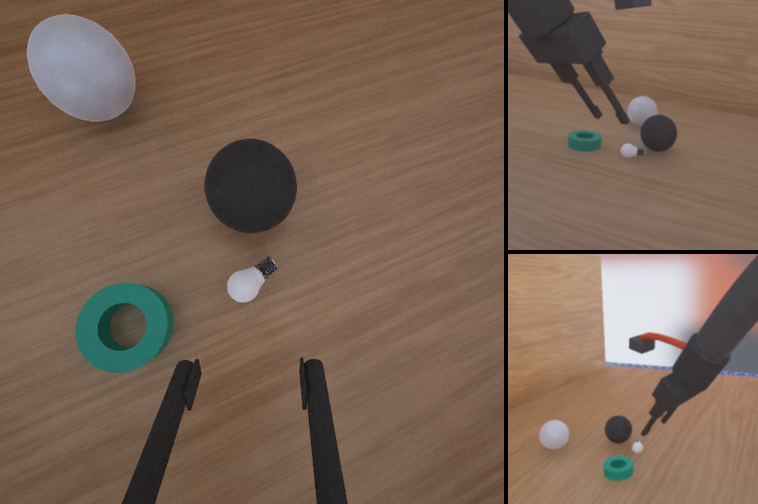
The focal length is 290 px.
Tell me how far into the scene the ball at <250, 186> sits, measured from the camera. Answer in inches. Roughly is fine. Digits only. 7
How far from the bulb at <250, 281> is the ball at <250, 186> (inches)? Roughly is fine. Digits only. 3
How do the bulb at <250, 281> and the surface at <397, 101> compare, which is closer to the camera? bulb at <250, 281>
